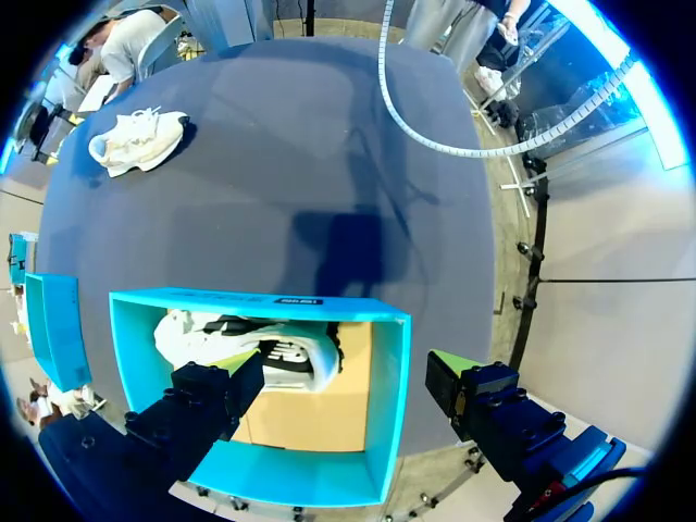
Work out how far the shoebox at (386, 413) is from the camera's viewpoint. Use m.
0.238 m

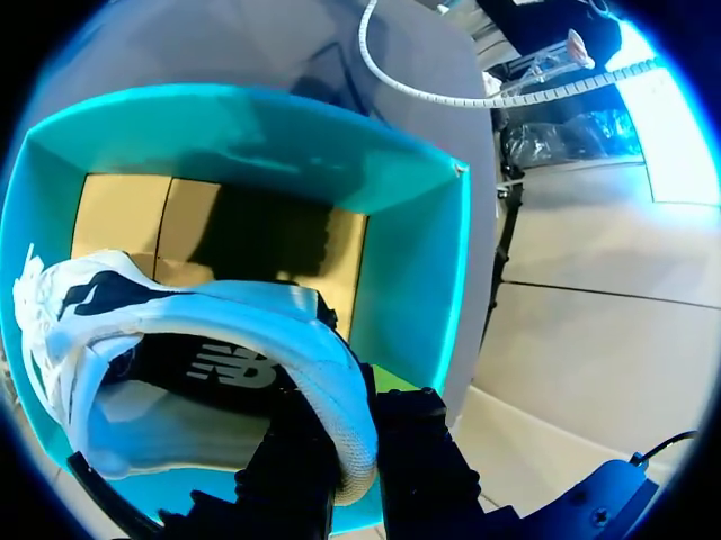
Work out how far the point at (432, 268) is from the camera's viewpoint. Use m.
0.147 m

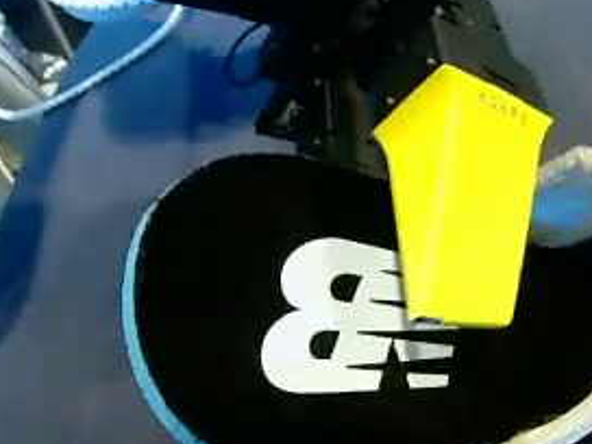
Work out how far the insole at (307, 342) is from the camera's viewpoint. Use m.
0.071 m

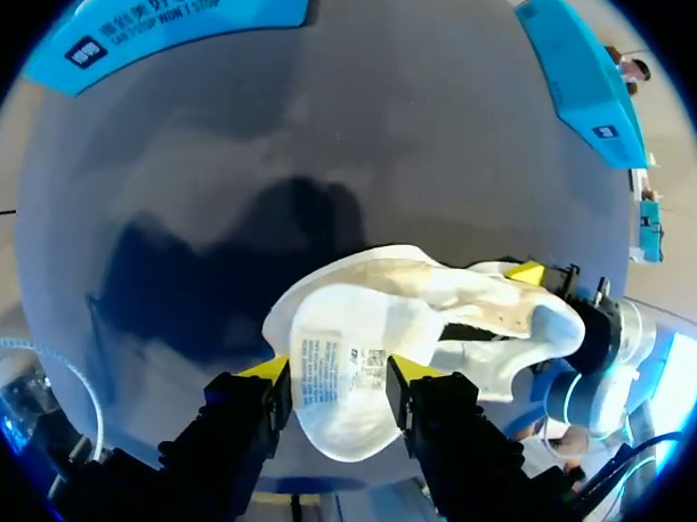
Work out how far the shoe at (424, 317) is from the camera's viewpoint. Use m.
0.124 m

